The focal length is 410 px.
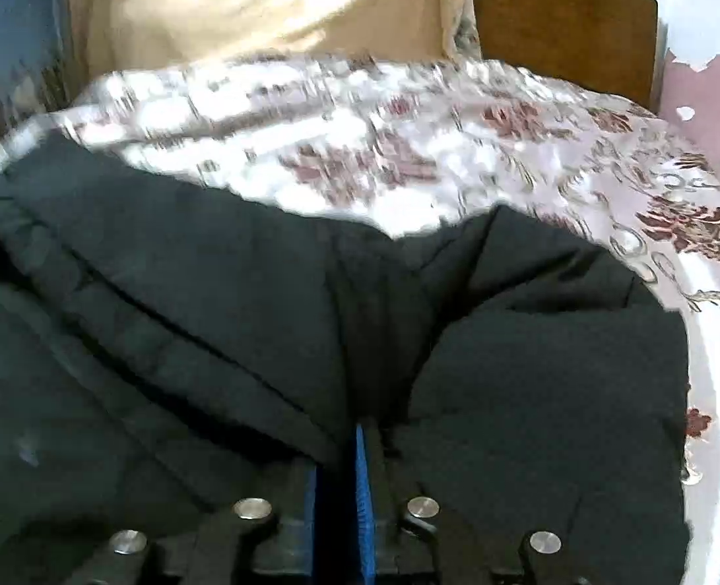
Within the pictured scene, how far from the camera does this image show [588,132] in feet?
1.881

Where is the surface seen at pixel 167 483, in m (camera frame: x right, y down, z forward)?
(-0.050, 0.050, 0.090)

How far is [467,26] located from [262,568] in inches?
58.49

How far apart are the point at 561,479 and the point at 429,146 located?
410 millimetres

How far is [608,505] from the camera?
106mm

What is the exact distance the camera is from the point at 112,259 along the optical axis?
0.134m

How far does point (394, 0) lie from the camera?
0.979m

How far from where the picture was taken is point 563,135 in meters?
0.532

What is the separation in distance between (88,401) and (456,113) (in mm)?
594

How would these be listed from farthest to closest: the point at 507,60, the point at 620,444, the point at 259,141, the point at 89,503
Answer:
1. the point at 507,60
2. the point at 259,141
3. the point at 620,444
4. the point at 89,503

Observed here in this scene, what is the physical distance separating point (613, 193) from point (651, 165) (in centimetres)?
25.3

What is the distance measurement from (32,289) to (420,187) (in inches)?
12.77

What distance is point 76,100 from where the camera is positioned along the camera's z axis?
944 millimetres

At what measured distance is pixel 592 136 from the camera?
564mm

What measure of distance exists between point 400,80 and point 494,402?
91.9cm

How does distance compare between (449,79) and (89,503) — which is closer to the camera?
(89,503)

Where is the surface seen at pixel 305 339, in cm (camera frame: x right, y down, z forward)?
(-1.8, 1.5, 13.1)

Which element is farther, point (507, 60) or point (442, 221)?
point (507, 60)

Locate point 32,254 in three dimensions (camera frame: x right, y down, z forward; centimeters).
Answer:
(-13.7, -2.0, 13.0)

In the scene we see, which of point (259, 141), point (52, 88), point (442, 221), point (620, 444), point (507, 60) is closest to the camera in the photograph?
point (620, 444)

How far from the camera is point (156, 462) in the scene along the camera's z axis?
0.094 m

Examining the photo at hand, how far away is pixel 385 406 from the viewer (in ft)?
0.444

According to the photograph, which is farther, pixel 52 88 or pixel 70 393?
pixel 52 88
